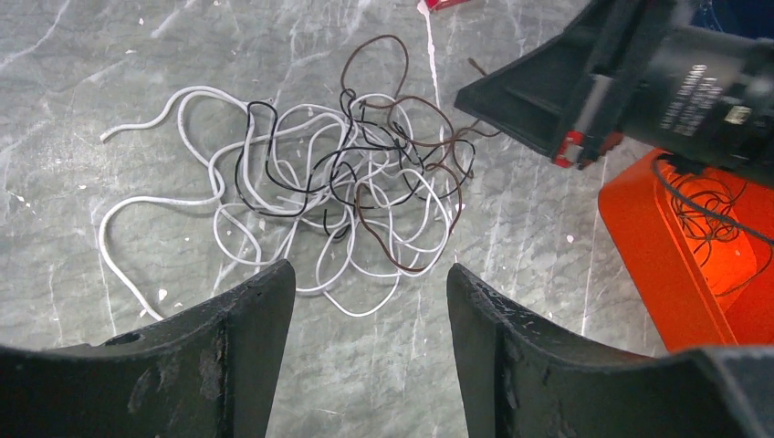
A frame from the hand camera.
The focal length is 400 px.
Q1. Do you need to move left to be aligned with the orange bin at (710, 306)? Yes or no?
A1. no

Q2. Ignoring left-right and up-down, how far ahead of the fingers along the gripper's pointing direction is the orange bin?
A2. It's 6.7 cm.

